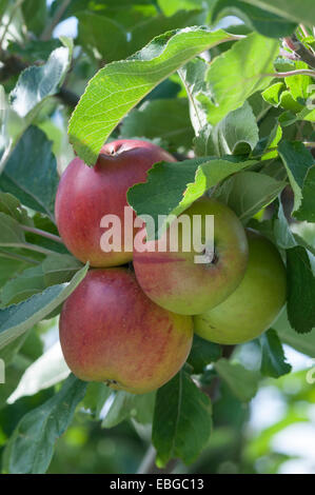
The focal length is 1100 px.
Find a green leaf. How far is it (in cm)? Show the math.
Location: (132, 84)
Edges: (71, 137), (205, 27)
Size in the image = sqrt((205 - 71)^2 + (137 - 27)^2) = 173 px
True size: about 9.0 cm
Depth = focal length * true size / size in the image = 1100 * 9.0 / 173 = 57.2 cm
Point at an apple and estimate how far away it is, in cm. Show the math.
Location: (121, 333)
Edges: (66, 299), (178, 370)
Size in the image = sqrt((178 - 66)^2 + (370 - 299)^2) = 133 px
True size: about 7.4 cm
Depth = focal length * true size / size in the image = 1100 * 7.4 / 133 = 61.2 cm
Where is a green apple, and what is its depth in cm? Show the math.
Location: (185, 264)
Edges: (152, 299), (239, 221)
Size in the image = sqrt((239 - 152)^2 + (299 - 221)^2) = 117 px
True size: about 6.2 cm
Depth = focal length * true size / size in the image = 1100 * 6.2 / 117 = 58.3 cm
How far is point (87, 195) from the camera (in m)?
0.61
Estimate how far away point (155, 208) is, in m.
0.56
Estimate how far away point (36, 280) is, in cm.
64.6
